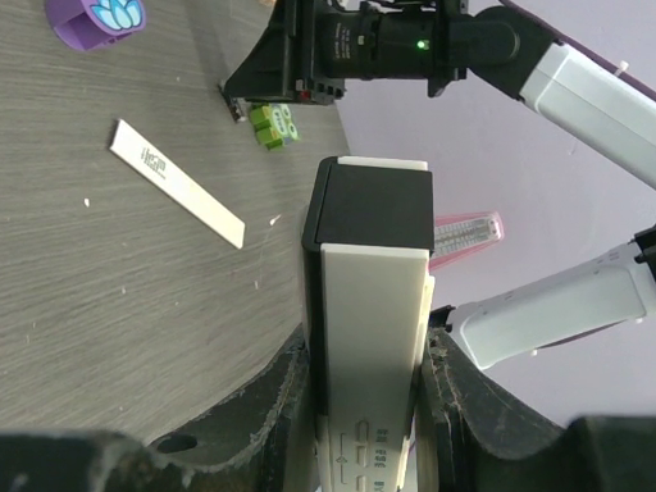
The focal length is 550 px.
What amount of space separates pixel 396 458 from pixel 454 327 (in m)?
0.410

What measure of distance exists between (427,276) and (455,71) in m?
0.401

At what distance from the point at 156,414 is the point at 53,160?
178 mm

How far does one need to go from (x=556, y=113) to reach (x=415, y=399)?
1.301ft

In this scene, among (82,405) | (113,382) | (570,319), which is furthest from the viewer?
(570,319)

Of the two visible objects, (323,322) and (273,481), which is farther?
(323,322)

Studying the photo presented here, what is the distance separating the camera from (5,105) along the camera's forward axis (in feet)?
1.138

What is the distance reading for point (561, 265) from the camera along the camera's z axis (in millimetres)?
786

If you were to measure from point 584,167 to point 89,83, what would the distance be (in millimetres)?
632

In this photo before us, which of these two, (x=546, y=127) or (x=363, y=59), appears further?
(x=546, y=127)

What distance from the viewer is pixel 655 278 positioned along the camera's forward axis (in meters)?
0.442

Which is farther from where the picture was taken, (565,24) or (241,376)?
(565,24)

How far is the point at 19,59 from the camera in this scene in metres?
0.364

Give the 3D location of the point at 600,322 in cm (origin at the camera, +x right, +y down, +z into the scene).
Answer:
(24.6, 6.9, 47.4)

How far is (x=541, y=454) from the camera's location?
4.1cm

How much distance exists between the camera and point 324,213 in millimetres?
103

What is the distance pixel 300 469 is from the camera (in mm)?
94

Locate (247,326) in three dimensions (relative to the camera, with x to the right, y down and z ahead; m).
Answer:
(-0.070, 0.072, 0.502)

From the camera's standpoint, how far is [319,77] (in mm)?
505

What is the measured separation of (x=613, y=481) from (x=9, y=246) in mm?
351

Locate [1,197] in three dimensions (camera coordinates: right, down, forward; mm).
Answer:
(-181, -26, 329)

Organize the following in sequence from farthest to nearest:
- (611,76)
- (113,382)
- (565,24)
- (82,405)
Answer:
(565,24) > (611,76) > (113,382) > (82,405)

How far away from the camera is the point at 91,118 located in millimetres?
404
